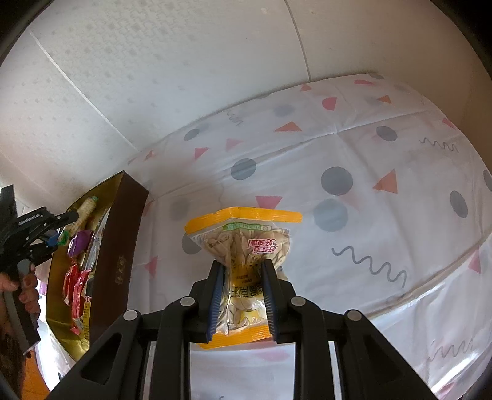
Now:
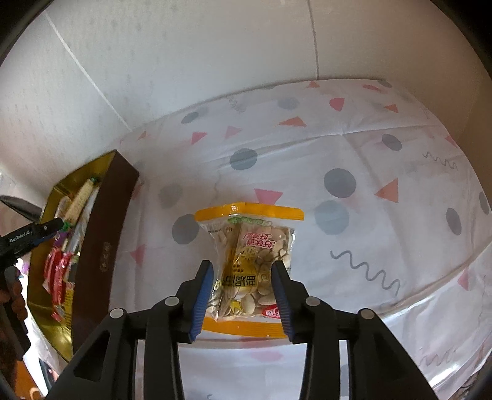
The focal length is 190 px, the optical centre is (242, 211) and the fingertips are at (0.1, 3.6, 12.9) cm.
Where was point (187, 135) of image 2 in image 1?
[190, 152]
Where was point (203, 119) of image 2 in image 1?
[204, 134]
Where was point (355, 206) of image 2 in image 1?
[354, 203]
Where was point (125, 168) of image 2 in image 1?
[134, 187]
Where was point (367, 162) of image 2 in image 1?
[363, 158]
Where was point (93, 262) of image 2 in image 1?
[108, 276]
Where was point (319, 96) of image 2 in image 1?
[312, 98]
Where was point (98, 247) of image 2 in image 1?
[113, 262]
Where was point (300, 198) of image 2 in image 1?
[299, 200]
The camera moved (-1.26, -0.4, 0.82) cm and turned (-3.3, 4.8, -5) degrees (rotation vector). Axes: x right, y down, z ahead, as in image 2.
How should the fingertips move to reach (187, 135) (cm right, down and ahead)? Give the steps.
In image 1: (190, 152)
Lens distortion: too large to triangulate
Depth: about 24.8 cm
Right of the camera: about -7.8 cm
Down from the camera: about -10.8 cm
From the fingertips = (right, down, depth) - fingertips = (-7.8, -10.8, 24.8) - (0.1, 3.6, 12.9) = (-7.9, -14.4, 11.9) cm
Between the fingers? no
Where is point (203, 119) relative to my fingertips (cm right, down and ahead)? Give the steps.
In image 1: (204, 134)
Lens distortion: too large to triangulate
Depth: about 25.7 cm
Right of the camera: about -5.8 cm
Down from the camera: about -13.8 cm
From the fingertips = (right, down, depth) - fingertips = (-5.8, -13.8, 25.7) - (0.1, 3.6, 12.9) = (-5.9, -17.4, 12.8) cm
Between the fingers? no
